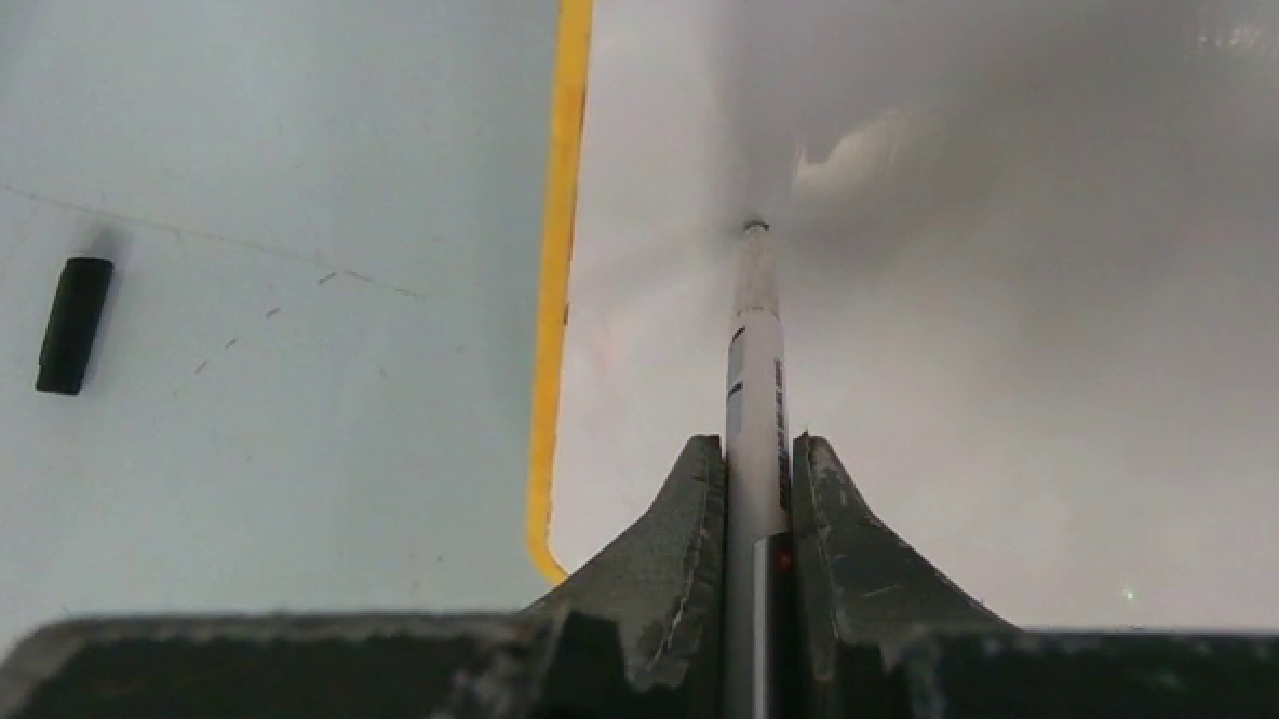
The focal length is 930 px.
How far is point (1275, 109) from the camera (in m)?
0.169
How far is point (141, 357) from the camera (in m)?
0.282
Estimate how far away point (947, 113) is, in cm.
17.3
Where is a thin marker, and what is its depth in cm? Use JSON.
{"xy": [752, 359], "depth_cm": 15.9}
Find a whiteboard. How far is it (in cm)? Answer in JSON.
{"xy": [1185, 327], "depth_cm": 19.8}
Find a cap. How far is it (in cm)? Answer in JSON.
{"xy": [70, 322], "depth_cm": 27.6}
